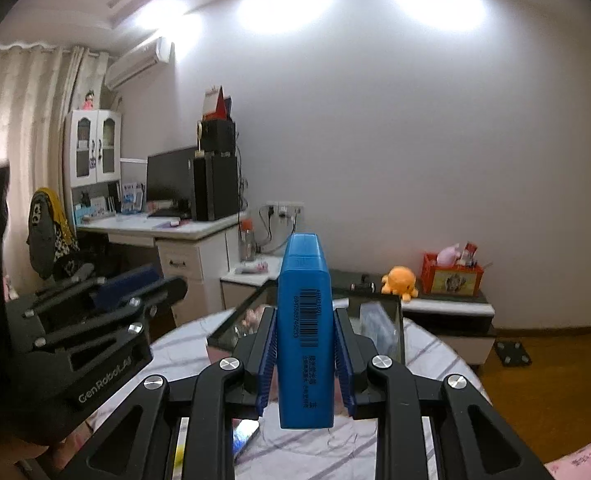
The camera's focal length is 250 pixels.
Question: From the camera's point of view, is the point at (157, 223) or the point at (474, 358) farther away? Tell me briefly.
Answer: I'd go with the point at (157, 223).

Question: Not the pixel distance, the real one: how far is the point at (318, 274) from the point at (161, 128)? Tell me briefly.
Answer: 214 cm or so.

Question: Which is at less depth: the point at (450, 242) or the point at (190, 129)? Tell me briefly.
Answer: I'd say the point at (450, 242).

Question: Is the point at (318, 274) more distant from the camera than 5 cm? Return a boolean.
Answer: True

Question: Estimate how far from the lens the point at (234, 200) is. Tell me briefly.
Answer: Estimated at 150 cm.

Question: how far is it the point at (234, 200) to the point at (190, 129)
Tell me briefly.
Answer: About 70 cm apart.

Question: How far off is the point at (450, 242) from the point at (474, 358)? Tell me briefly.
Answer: Around 67 cm.

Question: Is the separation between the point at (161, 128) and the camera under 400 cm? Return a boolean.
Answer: True

